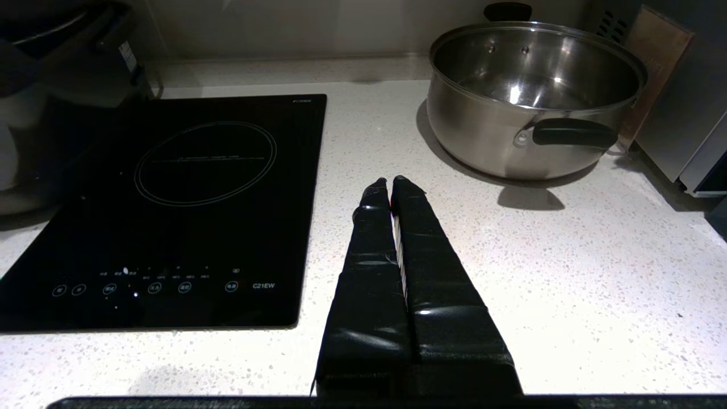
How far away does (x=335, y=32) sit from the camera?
614mm

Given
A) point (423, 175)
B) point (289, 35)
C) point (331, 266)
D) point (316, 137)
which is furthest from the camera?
point (289, 35)

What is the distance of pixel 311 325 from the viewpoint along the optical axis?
1.084 feet

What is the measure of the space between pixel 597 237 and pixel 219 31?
636 mm

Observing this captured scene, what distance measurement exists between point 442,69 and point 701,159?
312mm

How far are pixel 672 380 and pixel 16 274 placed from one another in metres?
0.614

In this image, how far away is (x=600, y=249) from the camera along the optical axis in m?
0.383

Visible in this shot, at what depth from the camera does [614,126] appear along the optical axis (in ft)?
1.297

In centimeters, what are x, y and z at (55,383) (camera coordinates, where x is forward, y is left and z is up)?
(29.8, 25.7, -14.3)

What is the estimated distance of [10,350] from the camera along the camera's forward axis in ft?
1.042

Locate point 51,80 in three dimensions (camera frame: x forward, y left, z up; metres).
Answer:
(0.389, 0.341, 0.139)

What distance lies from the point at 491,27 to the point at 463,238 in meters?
0.333

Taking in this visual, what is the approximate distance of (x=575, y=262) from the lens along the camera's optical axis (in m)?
0.372

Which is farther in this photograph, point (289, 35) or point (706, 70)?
point (289, 35)

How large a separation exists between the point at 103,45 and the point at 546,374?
60.7 centimetres

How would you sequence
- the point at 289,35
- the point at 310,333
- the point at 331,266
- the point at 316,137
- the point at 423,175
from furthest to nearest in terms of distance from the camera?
the point at 289,35 > the point at 316,137 > the point at 423,175 > the point at 331,266 > the point at 310,333

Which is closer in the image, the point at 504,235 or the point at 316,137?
the point at 504,235

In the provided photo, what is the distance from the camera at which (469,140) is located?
17.10 inches

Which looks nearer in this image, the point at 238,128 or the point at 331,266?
the point at 331,266

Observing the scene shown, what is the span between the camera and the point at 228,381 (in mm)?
298

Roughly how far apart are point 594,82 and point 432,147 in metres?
0.231

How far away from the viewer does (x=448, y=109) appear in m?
0.439

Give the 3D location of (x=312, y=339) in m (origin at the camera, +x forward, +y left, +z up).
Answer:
(0.320, 0.048, -0.114)
